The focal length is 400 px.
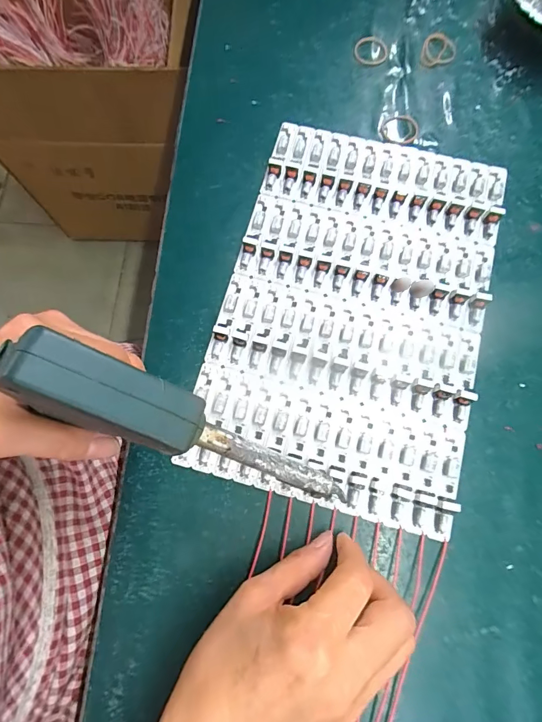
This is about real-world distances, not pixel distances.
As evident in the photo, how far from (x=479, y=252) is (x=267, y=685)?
31.5cm

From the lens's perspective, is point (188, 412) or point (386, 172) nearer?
point (188, 412)

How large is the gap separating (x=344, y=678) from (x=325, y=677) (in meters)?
0.010

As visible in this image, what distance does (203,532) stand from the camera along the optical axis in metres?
0.266

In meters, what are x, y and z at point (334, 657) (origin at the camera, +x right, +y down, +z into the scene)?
(0.028, 0.132, 0.177)

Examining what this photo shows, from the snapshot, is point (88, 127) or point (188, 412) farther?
point (88, 127)

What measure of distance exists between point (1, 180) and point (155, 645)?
4.582ft

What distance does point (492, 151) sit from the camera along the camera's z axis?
0.340 meters

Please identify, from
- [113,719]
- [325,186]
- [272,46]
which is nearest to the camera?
[113,719]

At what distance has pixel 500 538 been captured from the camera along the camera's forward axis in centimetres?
26.4

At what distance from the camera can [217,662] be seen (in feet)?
0.637

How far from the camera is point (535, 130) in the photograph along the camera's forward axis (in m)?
0.344

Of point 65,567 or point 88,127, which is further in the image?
point 88,127

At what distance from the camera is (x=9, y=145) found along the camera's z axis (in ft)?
2.566

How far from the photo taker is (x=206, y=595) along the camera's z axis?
25.6 centimetres

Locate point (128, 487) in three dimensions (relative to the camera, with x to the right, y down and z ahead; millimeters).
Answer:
(-99, 88, 276)

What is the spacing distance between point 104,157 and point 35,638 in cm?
83.4

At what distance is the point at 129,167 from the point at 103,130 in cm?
10.2

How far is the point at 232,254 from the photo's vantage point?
1.045 feet

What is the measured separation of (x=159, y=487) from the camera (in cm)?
27.4

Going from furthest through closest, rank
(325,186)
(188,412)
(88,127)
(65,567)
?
(88,127), (325,186), (65,567), (188,412)

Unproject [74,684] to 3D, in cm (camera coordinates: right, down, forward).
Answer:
(-14.6, 24.0, 29.4)

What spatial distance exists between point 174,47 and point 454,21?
501 mm
